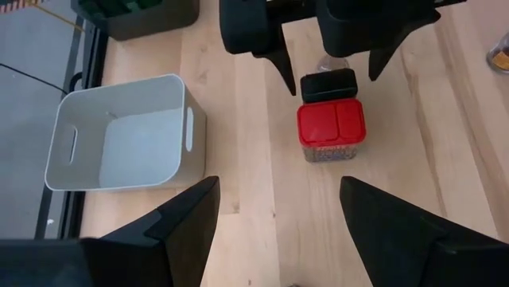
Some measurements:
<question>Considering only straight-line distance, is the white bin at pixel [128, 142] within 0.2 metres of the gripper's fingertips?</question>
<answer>No.</answer>
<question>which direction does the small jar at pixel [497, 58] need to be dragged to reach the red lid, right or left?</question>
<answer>Left.</answer>
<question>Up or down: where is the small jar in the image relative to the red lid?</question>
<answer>Up.</answer>
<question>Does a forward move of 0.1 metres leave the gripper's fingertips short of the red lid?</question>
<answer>Yes.</answer>
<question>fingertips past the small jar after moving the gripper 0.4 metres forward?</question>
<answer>Yes.</answer>
